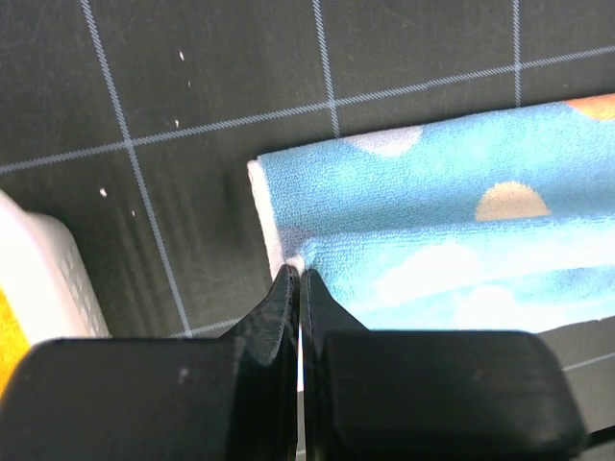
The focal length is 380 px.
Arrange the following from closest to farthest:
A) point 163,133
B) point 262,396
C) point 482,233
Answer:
1. point 262,396
2. point 482,233
3. point 163,133

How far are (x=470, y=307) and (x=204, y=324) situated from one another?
160mm

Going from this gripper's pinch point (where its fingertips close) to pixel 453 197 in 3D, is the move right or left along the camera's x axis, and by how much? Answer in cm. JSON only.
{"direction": "right", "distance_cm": 8.0}

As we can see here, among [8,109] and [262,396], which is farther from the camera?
[8,109]

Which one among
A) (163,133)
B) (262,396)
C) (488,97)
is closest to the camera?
(262,396)

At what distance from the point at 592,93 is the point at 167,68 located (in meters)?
0.241

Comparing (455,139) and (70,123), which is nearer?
(70,123)

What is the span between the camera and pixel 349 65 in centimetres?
19.4

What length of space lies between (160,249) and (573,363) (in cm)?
30.1

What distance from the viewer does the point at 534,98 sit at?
21.7 cm

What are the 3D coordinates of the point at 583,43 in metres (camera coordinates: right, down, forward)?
(0.158, -0.108, 0.214)

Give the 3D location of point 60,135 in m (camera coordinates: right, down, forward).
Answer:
(-0.118, -0.046, 0.178)

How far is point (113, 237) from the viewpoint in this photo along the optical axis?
19.5cm

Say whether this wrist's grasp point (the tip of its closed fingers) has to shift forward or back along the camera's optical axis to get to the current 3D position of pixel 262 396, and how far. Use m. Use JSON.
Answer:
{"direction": "back", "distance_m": 0.101}

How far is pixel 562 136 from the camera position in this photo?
0.209 meters

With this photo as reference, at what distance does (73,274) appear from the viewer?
16.0cm

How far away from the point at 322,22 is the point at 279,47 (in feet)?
0.082

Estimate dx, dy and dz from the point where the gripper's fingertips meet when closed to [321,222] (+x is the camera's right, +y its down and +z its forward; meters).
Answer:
(0.010, -0.023, 0.035)

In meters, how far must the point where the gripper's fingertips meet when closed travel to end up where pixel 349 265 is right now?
0.021

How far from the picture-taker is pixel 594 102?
0.710ft

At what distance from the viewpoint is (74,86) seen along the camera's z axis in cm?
17.4

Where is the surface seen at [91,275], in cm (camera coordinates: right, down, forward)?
(-11.4, 2.2, 19.8)

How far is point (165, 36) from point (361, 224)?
0.129 meters

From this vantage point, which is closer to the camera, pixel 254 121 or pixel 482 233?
pixel 482 233

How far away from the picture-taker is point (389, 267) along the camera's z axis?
15.5 centimetres

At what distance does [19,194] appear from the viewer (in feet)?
0.595

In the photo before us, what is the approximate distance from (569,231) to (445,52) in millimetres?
111
